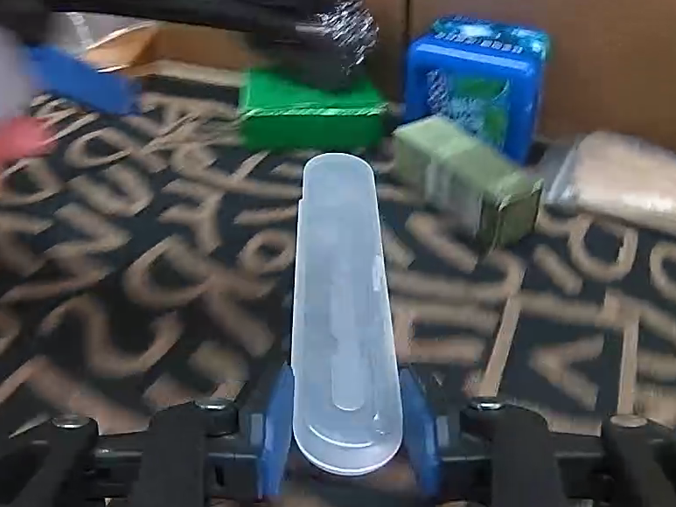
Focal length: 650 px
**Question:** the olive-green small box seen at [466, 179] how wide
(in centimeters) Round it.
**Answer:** Approx. 3 cm

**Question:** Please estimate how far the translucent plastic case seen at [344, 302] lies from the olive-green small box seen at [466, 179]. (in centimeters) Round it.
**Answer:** Approx. 10 cm

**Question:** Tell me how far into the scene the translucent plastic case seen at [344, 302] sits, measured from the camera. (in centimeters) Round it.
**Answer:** Approx. 14 cm

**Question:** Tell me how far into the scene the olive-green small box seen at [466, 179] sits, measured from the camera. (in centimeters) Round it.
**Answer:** Approx. 23 cm

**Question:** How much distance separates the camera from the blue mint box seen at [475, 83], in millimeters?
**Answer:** Approx. 251 mm

